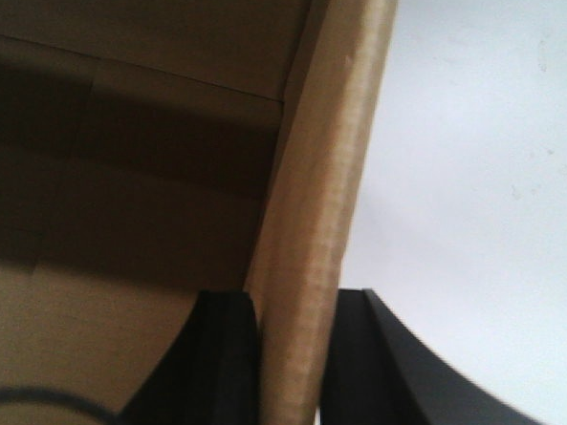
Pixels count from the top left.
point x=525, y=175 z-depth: 40 centimetres
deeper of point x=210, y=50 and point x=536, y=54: point x=536, y=54
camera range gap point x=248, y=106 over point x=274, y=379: 26 centimetres
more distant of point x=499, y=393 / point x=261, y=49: point x=499, y=393
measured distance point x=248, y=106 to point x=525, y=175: 24 centimetres
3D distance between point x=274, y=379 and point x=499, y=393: 35 centimetres
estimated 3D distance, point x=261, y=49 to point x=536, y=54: 26 centimetres
